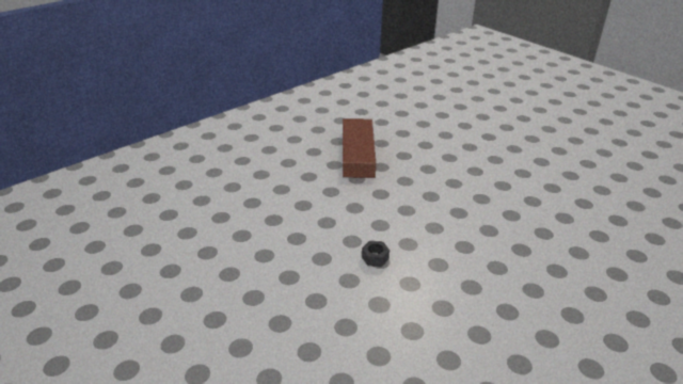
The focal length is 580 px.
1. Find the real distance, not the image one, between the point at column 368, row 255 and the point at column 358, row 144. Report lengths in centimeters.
20.7 centimetres
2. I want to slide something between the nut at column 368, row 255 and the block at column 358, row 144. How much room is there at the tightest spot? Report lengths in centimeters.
13.8 centimetres
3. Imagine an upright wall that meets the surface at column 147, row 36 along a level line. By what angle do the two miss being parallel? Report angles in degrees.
0 degrees
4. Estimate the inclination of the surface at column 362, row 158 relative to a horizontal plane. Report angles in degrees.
3 degrees
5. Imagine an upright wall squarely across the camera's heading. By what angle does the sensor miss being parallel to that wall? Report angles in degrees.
35 degrees
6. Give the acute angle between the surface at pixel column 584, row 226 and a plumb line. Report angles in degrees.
90 degrees
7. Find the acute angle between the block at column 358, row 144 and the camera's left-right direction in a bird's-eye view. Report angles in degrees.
90 degrees
